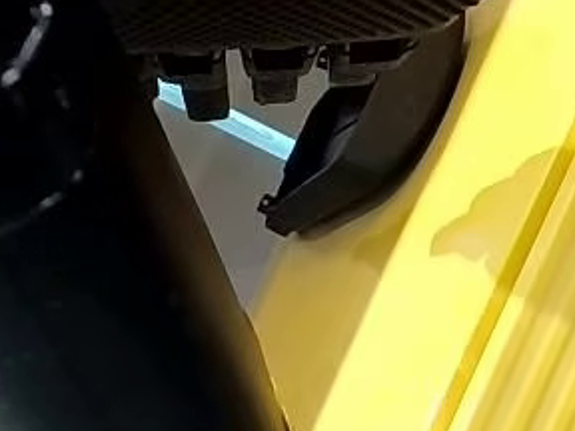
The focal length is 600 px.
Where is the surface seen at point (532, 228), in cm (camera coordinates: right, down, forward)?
(8.1, 0.5, 21.4)

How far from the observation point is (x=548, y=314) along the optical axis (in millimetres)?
198

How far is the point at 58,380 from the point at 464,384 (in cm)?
16.4

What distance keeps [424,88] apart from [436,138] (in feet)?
0.095

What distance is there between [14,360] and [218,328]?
22 mm

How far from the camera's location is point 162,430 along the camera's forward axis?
0.065 metres

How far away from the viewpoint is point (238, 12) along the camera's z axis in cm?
7.2

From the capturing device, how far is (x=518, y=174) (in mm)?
240

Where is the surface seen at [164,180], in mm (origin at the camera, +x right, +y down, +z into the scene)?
(-13, -4, 63)

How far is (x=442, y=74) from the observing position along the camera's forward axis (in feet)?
1.199

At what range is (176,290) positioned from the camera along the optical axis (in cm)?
6.3

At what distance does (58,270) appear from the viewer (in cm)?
5.6

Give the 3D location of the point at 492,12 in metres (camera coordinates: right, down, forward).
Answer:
(0.115, -0.115, 0.374)

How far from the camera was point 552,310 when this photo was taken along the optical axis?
199 mm

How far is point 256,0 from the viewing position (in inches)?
2.74
